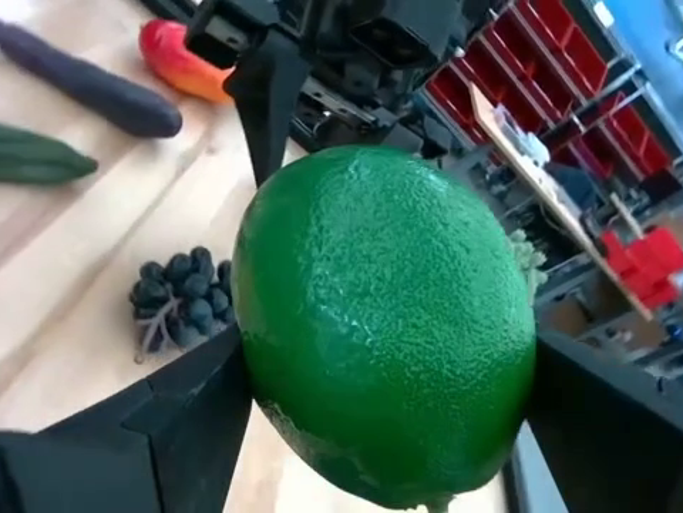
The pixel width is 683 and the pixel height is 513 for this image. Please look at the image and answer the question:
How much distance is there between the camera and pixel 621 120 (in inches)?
153.99

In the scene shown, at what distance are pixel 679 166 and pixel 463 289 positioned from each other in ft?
16.47

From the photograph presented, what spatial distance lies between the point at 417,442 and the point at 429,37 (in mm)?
229

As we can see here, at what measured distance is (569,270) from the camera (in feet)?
10.07

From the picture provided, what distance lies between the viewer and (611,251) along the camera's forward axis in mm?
2684

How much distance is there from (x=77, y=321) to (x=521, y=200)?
3314mm

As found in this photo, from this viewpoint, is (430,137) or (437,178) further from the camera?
(430,137)

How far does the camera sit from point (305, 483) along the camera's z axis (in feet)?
1.13

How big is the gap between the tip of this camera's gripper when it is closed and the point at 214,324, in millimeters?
248

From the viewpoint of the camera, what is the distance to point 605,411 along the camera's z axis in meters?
0.07

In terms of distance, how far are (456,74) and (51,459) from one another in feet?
13.38

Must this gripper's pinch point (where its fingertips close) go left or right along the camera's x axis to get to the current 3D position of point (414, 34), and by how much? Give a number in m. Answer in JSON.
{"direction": "right", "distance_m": 0.030}

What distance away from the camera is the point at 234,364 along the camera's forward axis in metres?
0.09

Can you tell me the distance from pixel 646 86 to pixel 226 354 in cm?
468.8

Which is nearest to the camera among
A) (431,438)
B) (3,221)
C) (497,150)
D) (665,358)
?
(431,438)

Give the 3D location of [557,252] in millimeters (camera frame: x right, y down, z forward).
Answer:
(1444, -24, 3088)

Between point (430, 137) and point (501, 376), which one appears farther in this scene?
point (430, 137)

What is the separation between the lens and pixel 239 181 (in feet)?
1.63

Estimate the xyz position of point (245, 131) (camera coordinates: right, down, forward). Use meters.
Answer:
(-0.058, -0.076, 0.279)

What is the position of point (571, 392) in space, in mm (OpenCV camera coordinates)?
(40, 24, 80)

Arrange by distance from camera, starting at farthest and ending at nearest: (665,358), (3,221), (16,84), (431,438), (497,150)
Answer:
(665,358), (497,150), (16,84), (3,221), (431,438)

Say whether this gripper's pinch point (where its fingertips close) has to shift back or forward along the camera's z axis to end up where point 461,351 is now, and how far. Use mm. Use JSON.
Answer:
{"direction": "back", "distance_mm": 26}

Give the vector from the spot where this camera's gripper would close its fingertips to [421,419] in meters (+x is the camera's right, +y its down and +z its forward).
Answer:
(0.005, 0.010, -0.028)

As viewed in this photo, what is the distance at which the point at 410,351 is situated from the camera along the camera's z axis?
0.267ft

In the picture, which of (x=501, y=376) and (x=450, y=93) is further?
(x=450, y=93)

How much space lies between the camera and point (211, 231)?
0.42m

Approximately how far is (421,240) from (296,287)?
25 mm
